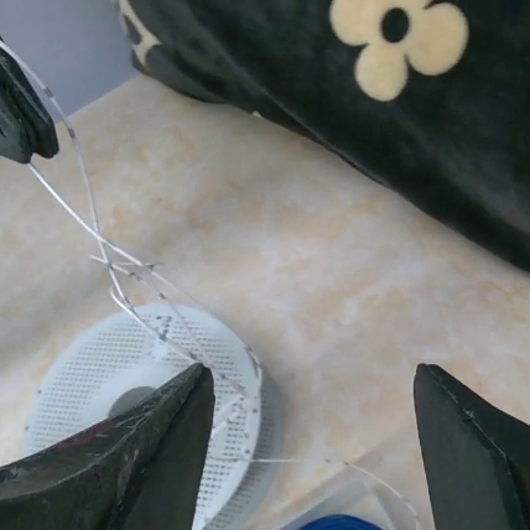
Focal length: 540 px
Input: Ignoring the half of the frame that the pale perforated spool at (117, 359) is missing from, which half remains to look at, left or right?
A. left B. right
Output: A
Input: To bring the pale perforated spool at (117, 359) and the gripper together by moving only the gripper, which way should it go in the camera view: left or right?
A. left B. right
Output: A
